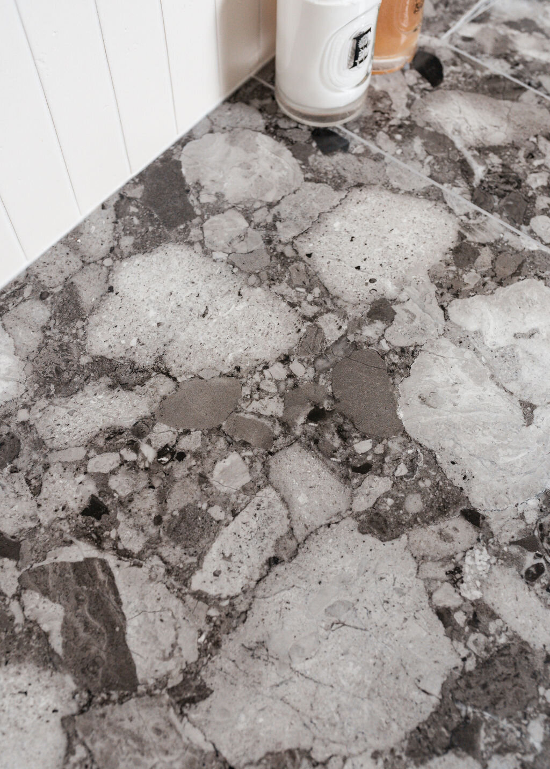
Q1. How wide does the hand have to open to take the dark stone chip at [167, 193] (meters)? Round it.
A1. About 0.03m.

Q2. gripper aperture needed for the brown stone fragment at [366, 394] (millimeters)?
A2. 40mm wide.

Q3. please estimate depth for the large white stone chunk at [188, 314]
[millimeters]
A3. About 655mm from the camera.

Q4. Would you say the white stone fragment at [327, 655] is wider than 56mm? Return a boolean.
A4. True

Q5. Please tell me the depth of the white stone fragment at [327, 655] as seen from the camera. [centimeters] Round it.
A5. I'd estimate 55cm.

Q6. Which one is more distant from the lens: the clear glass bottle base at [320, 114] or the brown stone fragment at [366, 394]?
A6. That's the clear glass bottle base.

